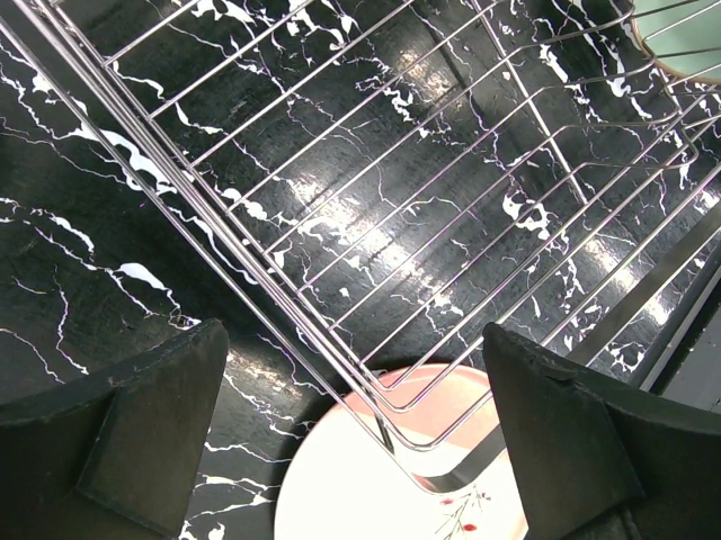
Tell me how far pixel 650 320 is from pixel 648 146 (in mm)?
150

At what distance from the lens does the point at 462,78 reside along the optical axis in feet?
0.969

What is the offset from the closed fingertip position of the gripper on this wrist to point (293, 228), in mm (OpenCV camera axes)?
(-40, -47, 121)

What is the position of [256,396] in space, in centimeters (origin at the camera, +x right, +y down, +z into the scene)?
(-6.8, 7.9, 28.1)

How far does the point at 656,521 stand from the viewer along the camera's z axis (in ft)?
0.222

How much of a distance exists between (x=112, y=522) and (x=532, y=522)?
94mm

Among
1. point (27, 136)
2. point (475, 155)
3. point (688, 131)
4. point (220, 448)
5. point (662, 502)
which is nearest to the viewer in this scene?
point (662, 502)

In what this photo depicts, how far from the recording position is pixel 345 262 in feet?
0.944

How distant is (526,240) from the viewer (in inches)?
12.93

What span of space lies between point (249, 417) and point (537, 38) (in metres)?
0.327

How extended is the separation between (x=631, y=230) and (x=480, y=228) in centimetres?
14.3

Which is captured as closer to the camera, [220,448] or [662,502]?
[662,502]

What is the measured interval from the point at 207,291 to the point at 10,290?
100 millimetres

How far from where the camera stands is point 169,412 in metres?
0.102

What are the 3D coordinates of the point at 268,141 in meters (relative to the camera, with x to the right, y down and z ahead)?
(-0.056, -0.080, 0.263)

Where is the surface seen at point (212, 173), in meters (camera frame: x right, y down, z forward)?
(-0.088, -0.059, 0.256)

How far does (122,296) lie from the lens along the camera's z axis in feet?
0.819

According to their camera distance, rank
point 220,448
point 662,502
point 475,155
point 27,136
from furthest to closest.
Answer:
1. point 475,155
2. point 220,448
3. point 27,136
4. point 662,502

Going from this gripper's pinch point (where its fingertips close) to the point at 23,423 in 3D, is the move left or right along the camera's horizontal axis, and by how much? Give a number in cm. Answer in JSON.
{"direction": "left", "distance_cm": 4.4}

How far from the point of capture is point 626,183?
0.351m

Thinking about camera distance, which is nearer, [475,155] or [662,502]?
[662,502]

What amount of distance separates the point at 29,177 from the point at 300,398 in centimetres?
19.9

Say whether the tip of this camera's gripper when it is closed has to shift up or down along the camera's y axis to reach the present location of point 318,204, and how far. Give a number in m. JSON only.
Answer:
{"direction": "up", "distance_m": 0.063}

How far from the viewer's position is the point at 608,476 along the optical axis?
0.250 ft

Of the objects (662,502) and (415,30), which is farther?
(415,30)

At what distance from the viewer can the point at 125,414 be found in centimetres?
8.3

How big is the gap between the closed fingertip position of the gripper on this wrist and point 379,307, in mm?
150
